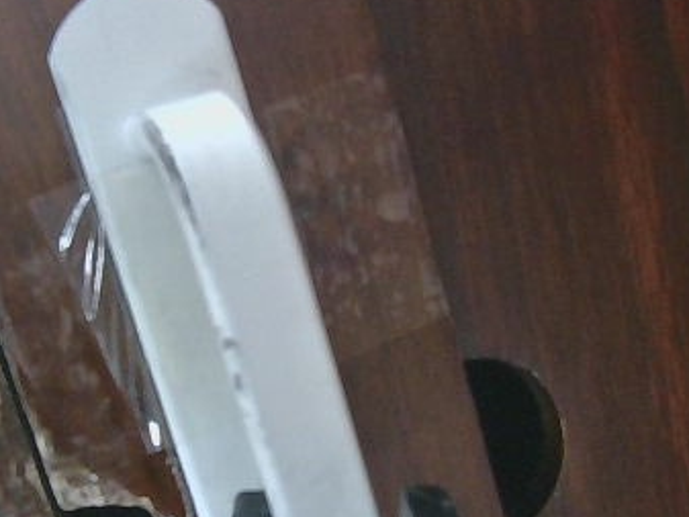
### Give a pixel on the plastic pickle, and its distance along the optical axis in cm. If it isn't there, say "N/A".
N/A

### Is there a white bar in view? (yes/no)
Yes

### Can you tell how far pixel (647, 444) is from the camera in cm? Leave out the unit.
20.7

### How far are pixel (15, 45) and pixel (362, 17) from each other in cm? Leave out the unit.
6.3

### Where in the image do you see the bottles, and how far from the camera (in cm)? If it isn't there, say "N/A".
N/A

